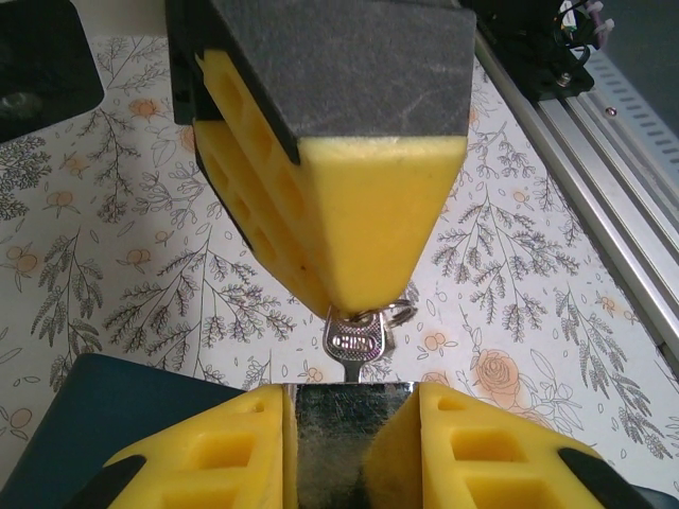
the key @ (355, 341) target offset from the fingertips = 0.0 inches right, 0.5 inches up and 0.3 inches forward
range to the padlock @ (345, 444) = 3.2 inches
